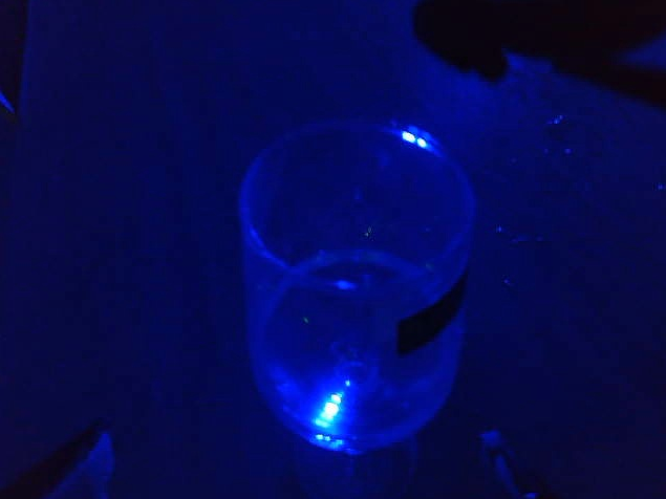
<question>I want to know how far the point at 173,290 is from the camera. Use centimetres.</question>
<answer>37.6 cm.</answer>
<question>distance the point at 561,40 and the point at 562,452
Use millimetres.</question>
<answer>474 mm.</answer>
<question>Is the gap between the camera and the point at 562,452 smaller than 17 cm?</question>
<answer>No.</answer>
